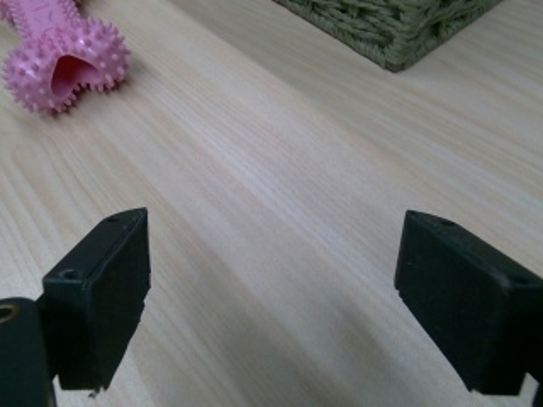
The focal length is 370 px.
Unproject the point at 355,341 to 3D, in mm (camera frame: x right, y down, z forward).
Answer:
(27, 45, 123)

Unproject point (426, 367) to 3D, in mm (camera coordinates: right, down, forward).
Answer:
(48, 51, 120)

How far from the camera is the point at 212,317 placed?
12.7 centimetres

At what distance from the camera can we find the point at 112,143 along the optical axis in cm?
16.6

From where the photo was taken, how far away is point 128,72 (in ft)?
0.621

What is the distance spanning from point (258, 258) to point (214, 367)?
4.0cm

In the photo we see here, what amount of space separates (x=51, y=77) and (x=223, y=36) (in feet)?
0.300

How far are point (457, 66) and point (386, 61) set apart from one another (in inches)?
1.35

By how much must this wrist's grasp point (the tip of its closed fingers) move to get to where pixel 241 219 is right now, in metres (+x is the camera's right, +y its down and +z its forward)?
(-0.010, 0.000, 0.033)

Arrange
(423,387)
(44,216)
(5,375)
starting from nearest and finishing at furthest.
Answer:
(5,375) → (423,387) → (44,216)

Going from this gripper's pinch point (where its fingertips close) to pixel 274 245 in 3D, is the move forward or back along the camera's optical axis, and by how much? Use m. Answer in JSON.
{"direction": "forward", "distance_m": 0.028}

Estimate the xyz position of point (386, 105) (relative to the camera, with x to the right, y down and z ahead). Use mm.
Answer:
(52, -44, 173)

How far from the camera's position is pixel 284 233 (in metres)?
0.143

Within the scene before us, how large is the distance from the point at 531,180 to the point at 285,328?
11.2 centimetres

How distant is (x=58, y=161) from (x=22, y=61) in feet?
0.152

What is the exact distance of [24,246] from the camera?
14.1 cm

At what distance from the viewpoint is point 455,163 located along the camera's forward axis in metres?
0.157

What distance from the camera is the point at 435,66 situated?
185 mm

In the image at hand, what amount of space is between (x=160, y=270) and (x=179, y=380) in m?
0.039

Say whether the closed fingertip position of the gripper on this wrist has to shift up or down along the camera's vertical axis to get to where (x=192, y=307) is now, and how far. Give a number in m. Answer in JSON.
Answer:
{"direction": "down", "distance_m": 0.031}

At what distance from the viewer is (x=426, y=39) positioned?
178mm

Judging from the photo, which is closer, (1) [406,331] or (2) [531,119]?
(1) [406,331]

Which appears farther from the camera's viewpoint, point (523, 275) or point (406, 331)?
point (406, 331)

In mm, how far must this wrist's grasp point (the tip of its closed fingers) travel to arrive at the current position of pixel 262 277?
30

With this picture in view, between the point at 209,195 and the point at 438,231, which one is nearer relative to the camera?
the point at 438,231

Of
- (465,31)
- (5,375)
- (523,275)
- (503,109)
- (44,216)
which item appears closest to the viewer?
(5,375)

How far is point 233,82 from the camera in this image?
0.183 meters
